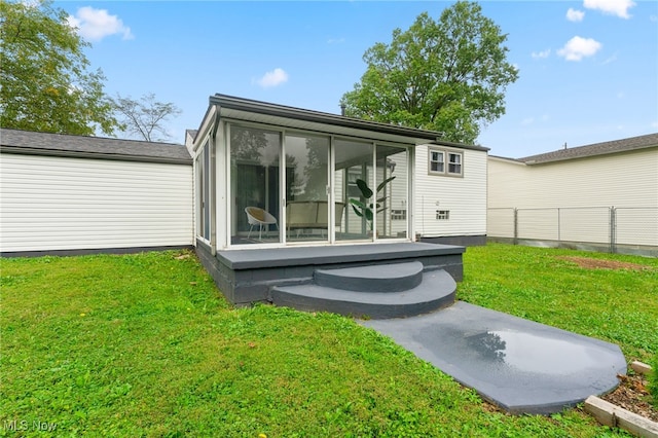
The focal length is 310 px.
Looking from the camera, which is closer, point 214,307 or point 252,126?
point 214,307

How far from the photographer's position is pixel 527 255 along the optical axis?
922cm

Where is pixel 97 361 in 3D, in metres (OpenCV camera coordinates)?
(-1.86, 1.14, 2.45)

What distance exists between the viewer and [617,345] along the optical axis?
2.91 meters

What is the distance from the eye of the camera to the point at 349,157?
5965 mm

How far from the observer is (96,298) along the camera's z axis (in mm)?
3965

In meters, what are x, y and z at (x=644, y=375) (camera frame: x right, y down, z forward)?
(2.46, 1.22, 2.38)

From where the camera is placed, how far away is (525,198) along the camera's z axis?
44.3ft

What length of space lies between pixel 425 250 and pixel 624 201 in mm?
10515

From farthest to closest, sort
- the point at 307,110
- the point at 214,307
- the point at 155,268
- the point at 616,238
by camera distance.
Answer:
the point at 616,238 > the point at 155,268 > the point at 307,110 > the point at 214,307

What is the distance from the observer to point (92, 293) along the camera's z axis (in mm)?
4172

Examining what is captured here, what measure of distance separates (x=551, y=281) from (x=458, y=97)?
16.4 meters

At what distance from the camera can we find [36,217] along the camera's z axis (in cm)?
692

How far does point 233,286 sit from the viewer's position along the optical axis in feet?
11.8

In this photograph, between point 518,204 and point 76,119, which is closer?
point 518,204

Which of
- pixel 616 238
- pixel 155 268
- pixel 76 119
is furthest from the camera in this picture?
pixel 76 119

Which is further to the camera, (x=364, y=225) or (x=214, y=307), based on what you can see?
(x=364, y=225)

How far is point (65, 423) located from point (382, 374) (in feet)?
6.48

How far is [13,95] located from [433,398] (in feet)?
69.2

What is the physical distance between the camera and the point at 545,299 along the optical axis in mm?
4508

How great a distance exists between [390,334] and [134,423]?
7.10 ft

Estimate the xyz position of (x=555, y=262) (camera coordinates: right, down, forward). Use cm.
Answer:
(583, 112, 787)

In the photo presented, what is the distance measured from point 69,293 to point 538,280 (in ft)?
25.1
